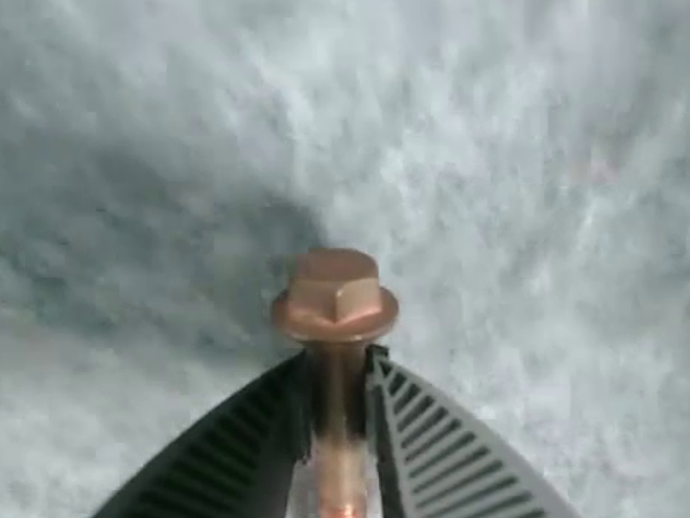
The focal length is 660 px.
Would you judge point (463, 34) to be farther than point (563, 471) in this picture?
No

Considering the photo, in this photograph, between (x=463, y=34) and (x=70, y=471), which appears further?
(x=70, y=471)

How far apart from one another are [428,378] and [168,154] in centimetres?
6.6

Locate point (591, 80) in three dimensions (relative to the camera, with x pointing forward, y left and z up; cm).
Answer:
(11.5, -4.2, 3.1)

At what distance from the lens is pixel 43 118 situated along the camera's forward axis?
0.404ft

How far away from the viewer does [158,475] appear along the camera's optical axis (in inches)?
3.70

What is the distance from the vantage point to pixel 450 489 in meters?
0.090

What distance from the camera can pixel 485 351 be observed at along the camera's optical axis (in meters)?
0.129

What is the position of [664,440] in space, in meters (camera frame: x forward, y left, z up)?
(0.132, -0.064, -0.036)

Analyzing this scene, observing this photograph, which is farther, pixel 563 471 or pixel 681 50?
pixel 563 471

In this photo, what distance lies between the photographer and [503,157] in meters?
0.119

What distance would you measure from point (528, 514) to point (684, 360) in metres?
0.063

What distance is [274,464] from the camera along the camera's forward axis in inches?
4.03

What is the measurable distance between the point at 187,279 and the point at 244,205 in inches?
0.74

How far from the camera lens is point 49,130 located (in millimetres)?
124

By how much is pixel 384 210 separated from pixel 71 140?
2.31 inches

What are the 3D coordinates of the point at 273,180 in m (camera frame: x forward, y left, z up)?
(0.123, 0.013, 0.014)

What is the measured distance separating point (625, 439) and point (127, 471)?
0.340 ft

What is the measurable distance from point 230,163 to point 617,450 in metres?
0.095

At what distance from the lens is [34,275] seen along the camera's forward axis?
13.1cm

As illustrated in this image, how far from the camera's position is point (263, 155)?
0.122m
